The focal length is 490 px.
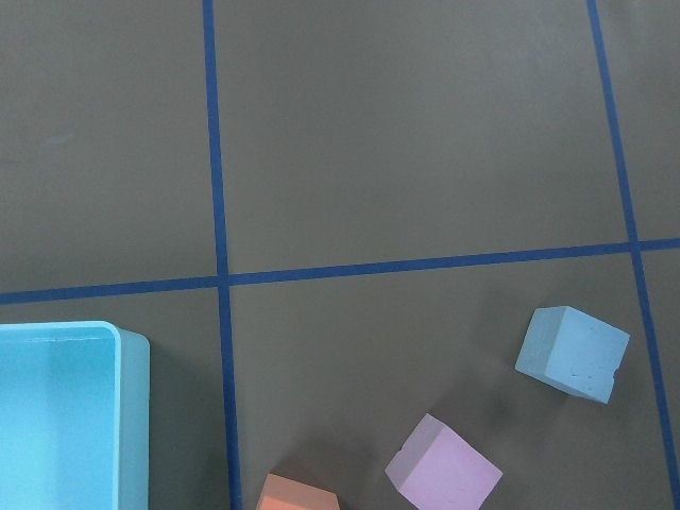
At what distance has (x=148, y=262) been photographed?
446mm

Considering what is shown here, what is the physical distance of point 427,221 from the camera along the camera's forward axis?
1.566 feet

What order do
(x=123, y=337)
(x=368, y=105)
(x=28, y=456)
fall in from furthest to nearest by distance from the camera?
1. (x=368, y=105)
2. (x=28, y=456)
3. (x=123, y=337)

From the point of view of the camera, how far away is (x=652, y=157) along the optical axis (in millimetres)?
507

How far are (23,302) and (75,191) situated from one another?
0.352 ft

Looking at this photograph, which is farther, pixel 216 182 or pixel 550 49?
pixel 550 49

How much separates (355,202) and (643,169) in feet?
0.984

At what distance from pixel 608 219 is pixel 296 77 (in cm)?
34.1

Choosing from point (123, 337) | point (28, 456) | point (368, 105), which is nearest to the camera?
point (123, 337)

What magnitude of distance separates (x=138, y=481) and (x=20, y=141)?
0.320m

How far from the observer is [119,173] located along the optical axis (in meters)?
0.455

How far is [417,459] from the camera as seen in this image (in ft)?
1.238

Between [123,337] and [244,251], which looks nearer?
[123,337]

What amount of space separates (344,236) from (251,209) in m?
0.091

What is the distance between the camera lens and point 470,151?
1.610 ft

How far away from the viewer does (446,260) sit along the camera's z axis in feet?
1.553

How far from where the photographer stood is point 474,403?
455 millimetres

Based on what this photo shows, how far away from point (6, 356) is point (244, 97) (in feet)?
1.023

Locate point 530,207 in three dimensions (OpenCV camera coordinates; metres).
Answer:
(0.189, -0.049, 0.488)

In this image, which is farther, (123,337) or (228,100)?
(228,100)

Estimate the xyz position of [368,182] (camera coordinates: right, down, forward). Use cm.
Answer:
(2.7, -7.3, 47.7)

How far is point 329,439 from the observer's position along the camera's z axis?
44.0 centimetres

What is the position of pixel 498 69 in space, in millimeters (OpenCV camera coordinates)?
(163, -193, 506)
